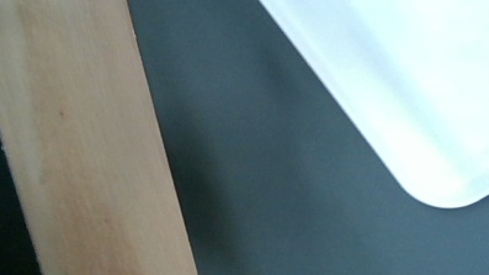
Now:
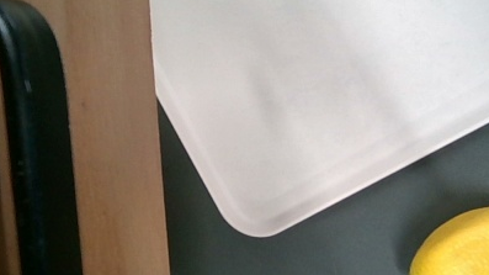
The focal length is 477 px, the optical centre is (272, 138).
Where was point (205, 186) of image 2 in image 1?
[374, 158]
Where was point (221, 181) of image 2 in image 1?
[394, 150]
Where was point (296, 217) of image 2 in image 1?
out of view
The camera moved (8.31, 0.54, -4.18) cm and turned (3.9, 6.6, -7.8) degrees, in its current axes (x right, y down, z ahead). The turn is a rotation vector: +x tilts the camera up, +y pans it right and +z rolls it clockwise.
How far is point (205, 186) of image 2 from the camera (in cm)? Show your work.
Match in image 1: (374, 158)
Lens distortion: small
Without the rotation = (374, 158) rotated by (-3.9, -6.6, 7.8) degrees = (312, 200)
Parallax in x = 312 - 205 = 107 px
Pixels from centre = 312 - 272 = 40 px
Depth = (focal length * move right - pixels from centre * move ahead) / parallax = (477 * 8.31 - 40 * (-4.18)) / 107 = (3963.87 - (-167.2)) / 107 = 4131.07 / 107 = 38.6 cm
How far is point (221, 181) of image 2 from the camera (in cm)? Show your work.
Match in image 1: (394, 150)
Lens distortion: small
Without the rotation = (394, 150) rotated by (-3.9, -6.6, 7.8) degrees = (333, 194)
Parallax in x = 333 - 221 = 112 px
Pixels from centre = 333 - 272 = 61 px
Depth = (focal length * move right - pixels from centre * move ahead) / parallax = (477 * 8.31 - 61 * (-4.18)) / 112 = (3963.87 - (-254.98)) / 112 = 4218.85 / 112 = 37.7 cm
